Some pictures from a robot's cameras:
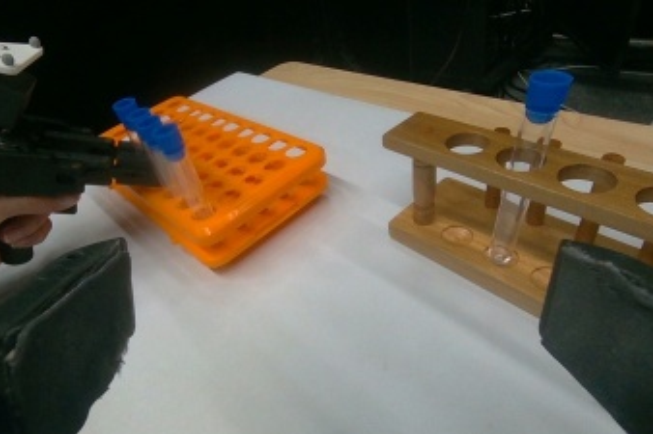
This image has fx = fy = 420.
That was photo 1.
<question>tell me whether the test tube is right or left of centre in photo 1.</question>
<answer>left</answer>
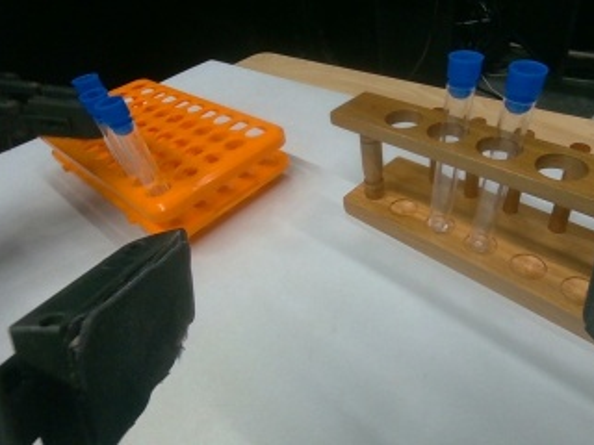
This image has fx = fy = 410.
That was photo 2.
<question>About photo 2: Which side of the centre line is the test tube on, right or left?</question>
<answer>right</answer>
